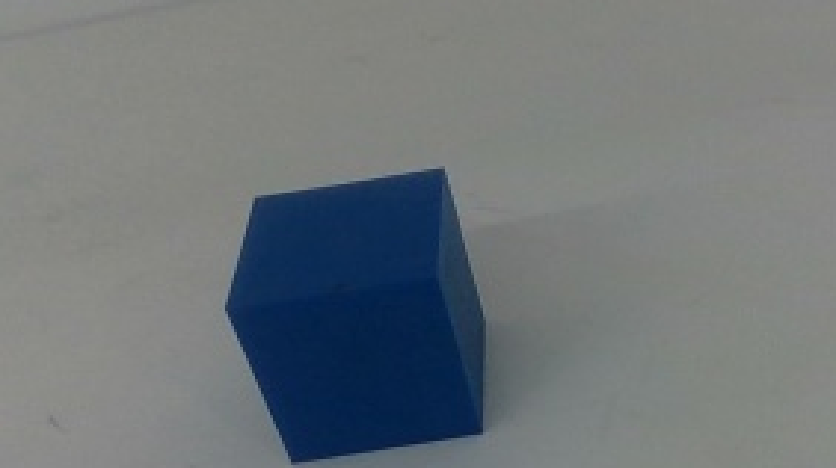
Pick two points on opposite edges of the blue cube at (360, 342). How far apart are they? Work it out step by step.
Actual size ≈ 6.7 cm
Endpoints: (335, 187), (377, 447)
Apparent size = √((377 - 335)² + (447 - 187)²) = 263 px
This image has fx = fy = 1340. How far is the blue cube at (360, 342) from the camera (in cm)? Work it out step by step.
Depth = focal length × actual size / apparent size = 1340 × 6.7 / 263 = 34.1 cm
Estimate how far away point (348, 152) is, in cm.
47.6
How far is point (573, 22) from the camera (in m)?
0.530
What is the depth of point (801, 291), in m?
0.370
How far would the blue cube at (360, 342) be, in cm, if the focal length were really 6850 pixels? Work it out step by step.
Depth = focal length × actual size / apparent size = 6850 × 6.7 / 263 = 174.5 cm
